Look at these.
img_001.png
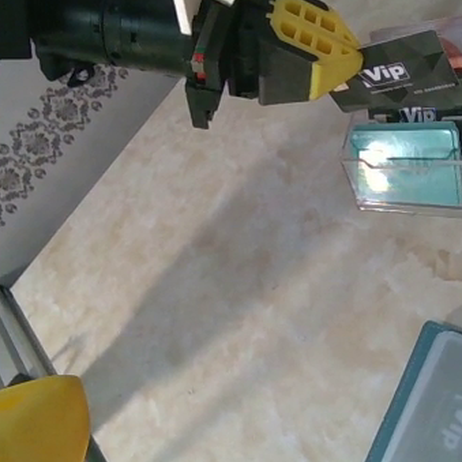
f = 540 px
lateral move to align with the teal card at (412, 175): Right 8cm.
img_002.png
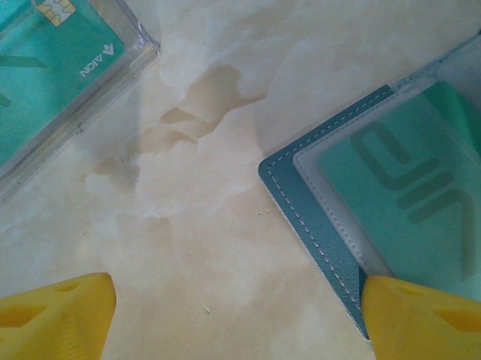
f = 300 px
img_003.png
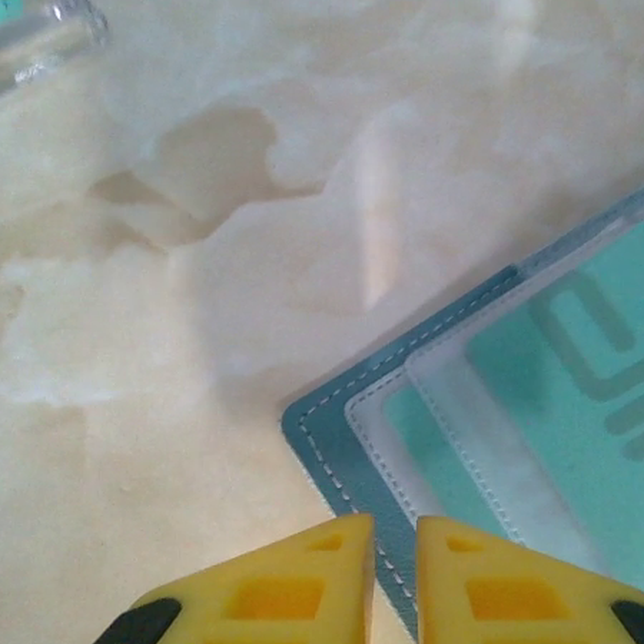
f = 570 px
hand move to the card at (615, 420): Right 5cm, up 1cm, forward 3cm.
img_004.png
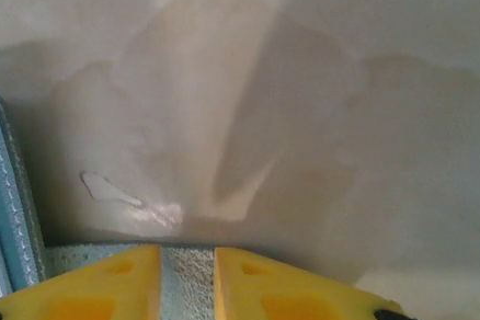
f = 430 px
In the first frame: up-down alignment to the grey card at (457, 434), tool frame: Down 17cm.
